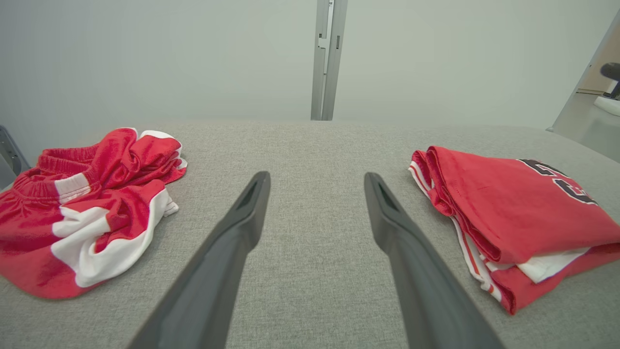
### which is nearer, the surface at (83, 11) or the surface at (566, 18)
The surface at (83, 11)

